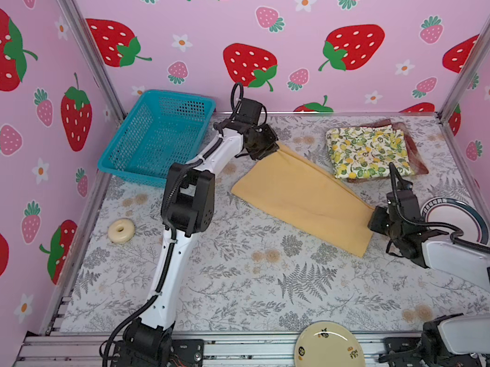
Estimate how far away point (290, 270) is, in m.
0.884
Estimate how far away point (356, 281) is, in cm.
86.9
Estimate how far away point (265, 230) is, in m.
0.958
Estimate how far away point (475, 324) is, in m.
0.557
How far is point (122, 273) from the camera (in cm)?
88.1
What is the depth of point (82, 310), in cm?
82.2
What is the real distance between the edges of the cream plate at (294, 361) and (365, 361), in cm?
15.7
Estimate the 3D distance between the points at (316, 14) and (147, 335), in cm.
90.1
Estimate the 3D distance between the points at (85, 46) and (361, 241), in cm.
98.2
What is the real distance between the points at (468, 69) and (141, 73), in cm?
106.9
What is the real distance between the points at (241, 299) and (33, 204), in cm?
55.0
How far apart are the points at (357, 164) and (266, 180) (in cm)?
28.0
